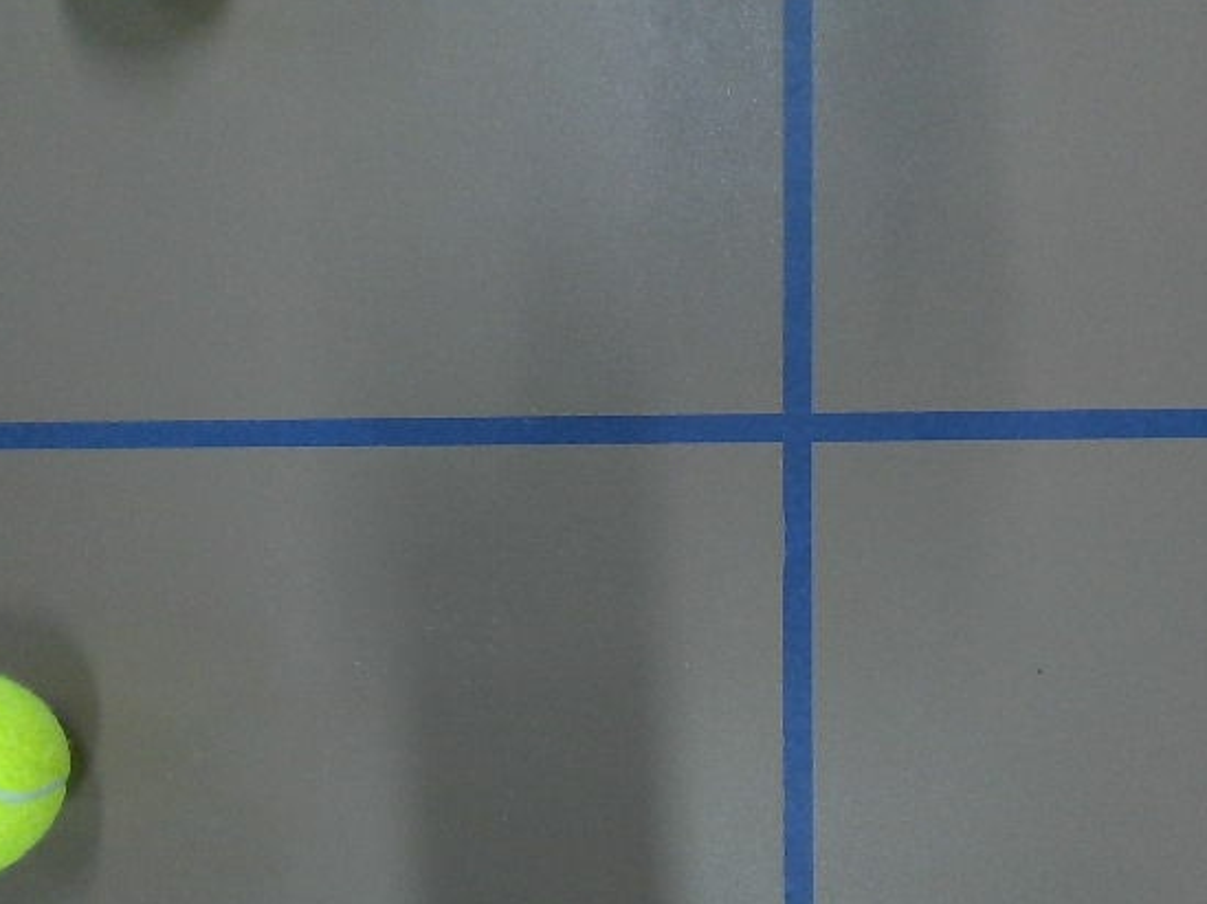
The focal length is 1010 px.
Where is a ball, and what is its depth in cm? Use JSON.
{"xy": [16, 744], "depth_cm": 32.9}
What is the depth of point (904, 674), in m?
0.351
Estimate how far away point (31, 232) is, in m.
0.378
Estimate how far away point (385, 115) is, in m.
0.369
